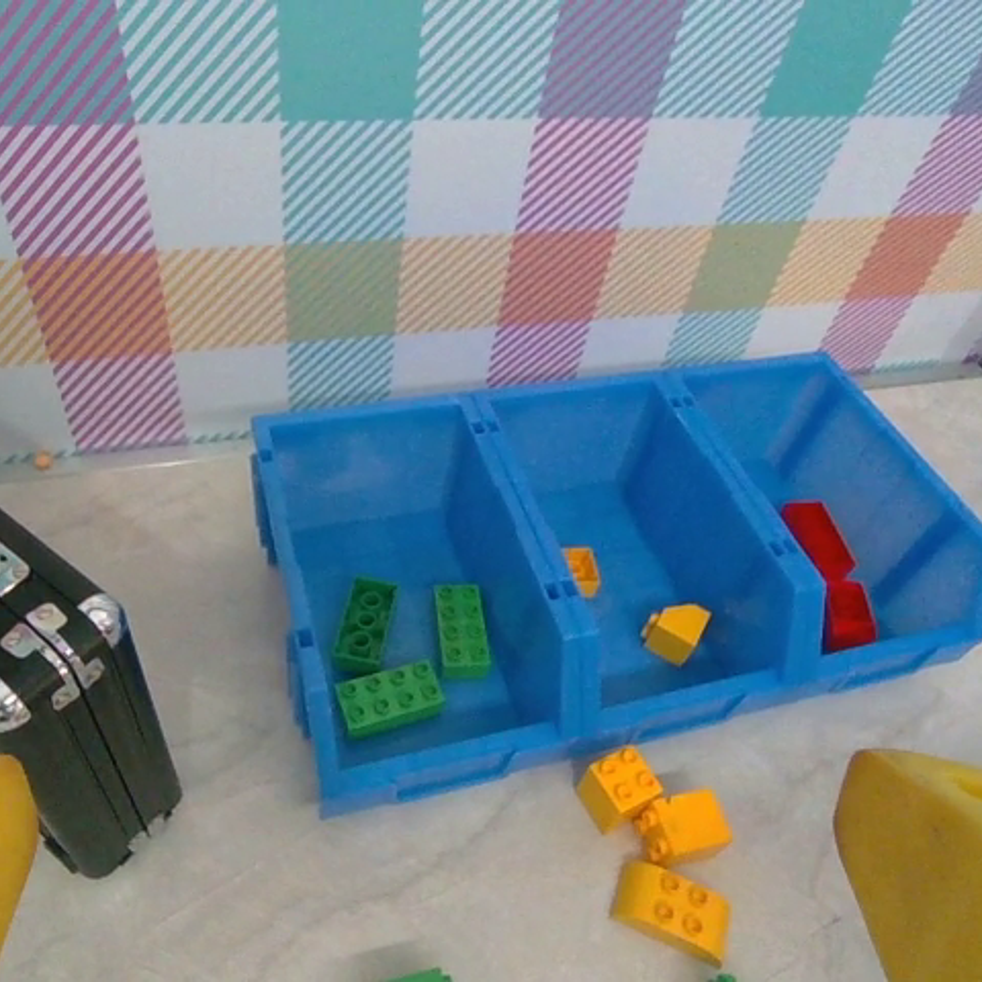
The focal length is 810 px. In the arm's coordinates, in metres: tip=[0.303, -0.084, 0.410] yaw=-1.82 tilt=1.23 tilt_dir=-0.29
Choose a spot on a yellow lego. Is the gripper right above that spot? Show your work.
Yellow lego: pixel (663, 905)
Where the gripper would land: below the image
Gap right in the image ≈ 0.172 m
Gap up in the image ≈ 0.104 m
Image right, in the arm's axes = (cos(yaw), sin(yaw)) = (cos(-1.82), sin(-1.82)) = (-0.247, -0.969)
Image up, in the arm's axes = (-sin(yaw), cos(yaw)) = (0.969, -0.247)
Move = gap right * image right + gap up * image up = 0.172 * (-0.247, -0.969) + 0.104 * (0.969, -0.247) = (0.058, -0.192) m
New position = tip + move = (0.303, -0.084) + (0.058, -0.192) = (0.361, -0.276) m
Distance to move = sqrt(0.058^2 + (-0.192)^2) = 0.201 m
Lined up (within 0.02 m)? 0.201 >= 0.02, so no
